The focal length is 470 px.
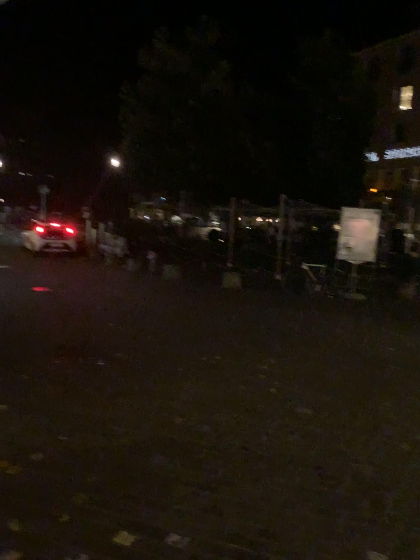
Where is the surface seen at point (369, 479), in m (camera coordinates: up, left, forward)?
(-1.35, -1.06, 3.07)

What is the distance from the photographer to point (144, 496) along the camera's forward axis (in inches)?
108

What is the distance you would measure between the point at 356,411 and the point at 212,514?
82.0 inches

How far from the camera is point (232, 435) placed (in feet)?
11.9

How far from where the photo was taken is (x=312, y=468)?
125 inches

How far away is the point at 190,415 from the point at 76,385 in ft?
4.30

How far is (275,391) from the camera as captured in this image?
15.4 feet

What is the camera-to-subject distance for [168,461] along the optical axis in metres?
3.17

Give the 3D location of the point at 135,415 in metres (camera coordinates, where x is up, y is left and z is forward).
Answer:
(-1.20, 0.62, 3.94)

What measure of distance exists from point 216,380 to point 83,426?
169 cm

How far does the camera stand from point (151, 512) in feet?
8.52

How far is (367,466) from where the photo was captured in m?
3.24

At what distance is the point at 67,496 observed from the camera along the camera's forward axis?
8.87 ft

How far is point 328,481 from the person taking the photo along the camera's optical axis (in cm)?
301

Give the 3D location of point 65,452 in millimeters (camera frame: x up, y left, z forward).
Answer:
(-1239, 994, 3230)
